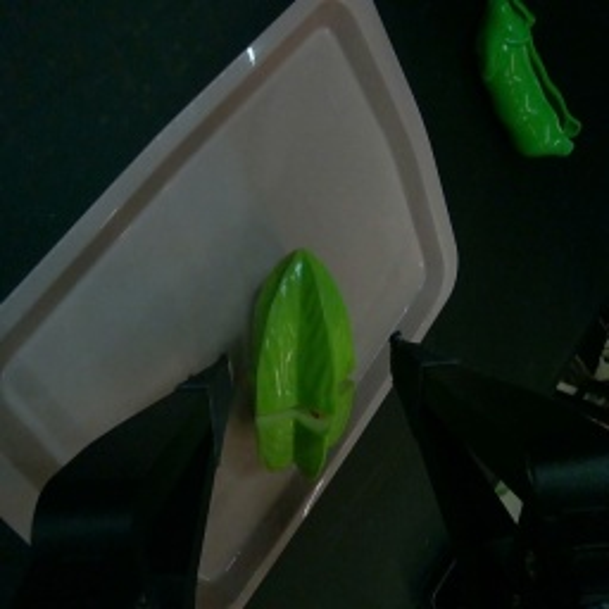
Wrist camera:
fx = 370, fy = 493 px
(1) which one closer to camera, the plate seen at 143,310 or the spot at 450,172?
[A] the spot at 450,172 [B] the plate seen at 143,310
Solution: B
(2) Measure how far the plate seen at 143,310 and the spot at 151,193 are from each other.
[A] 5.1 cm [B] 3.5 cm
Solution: B
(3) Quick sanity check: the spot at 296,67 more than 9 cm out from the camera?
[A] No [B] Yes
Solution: B
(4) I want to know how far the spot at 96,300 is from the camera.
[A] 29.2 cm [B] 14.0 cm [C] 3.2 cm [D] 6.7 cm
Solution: B
